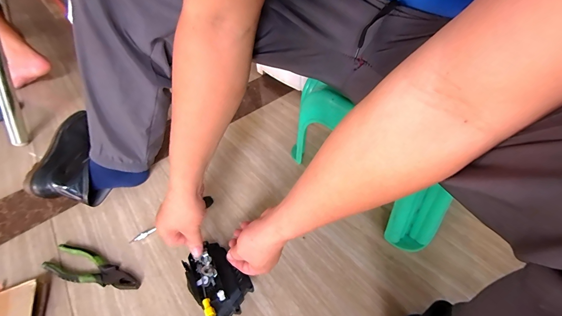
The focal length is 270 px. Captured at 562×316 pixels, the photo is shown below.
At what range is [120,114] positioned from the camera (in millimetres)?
482

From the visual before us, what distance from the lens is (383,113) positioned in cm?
21.0

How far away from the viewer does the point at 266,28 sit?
368mm

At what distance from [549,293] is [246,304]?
15.82 inches

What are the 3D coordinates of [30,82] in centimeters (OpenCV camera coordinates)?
(-97.2, -29.4, 104.7)

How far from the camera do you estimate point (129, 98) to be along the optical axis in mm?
466

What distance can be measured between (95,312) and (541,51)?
0.632m

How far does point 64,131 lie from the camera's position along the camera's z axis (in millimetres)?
661

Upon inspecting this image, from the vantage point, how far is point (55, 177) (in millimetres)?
590

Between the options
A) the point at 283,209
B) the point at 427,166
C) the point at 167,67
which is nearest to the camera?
the point at 427,166

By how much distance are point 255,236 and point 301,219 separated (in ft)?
0.275

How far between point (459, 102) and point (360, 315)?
15.19 inches

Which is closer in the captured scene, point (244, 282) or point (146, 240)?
point (244, 282)

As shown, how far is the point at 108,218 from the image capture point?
0.589 meters

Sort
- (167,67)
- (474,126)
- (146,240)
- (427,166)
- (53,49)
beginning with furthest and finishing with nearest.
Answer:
(53,49) → (146,240) → (167,67) → (427,166) → (474,126)

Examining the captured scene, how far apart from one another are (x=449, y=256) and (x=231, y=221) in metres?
0.416

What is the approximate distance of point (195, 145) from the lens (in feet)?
1.176

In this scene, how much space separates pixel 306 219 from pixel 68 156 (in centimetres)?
62.7

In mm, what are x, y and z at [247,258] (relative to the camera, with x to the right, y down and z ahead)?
(-45, 138, 368)

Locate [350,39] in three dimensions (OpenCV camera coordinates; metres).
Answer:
(0.082, -0.140, 0.317)

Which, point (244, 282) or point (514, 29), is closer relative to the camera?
point (514, 29)

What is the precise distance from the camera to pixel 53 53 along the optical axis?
4.452 ft
